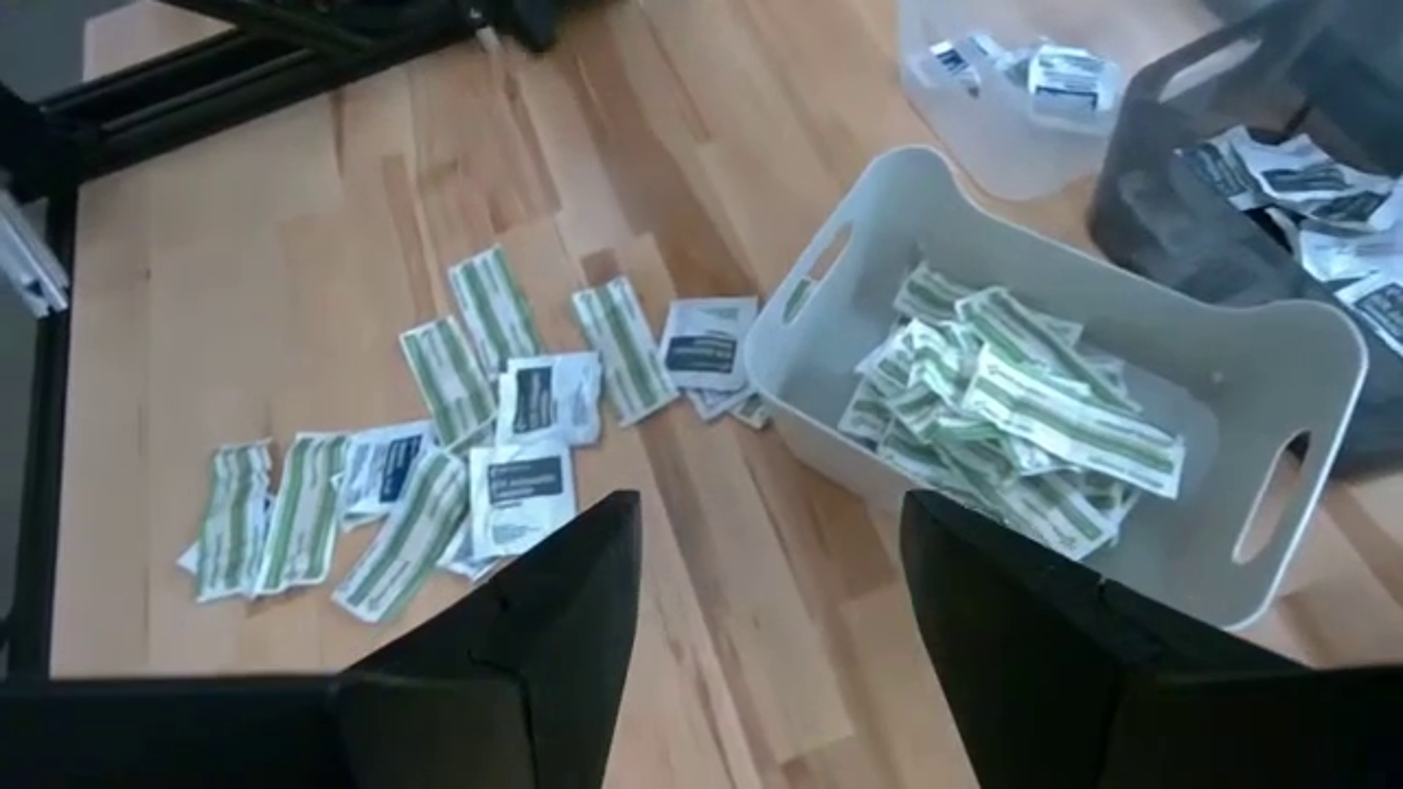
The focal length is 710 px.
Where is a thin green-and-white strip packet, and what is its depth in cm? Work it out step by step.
Location: (299, 544)
Edge pixels: (290, 586), (320, 435)
Span in pixels = sqrt((320 - 290)**2 + (586 - 435)**2) = 154 px
Physical span ~ 8.1 cm
Distance = focal length * physical span / span in pixels = 710 * 8.1 / 154 = 37.3 cm
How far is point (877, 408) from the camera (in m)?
0.325
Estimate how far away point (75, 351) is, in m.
0.444
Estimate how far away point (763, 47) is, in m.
0.463
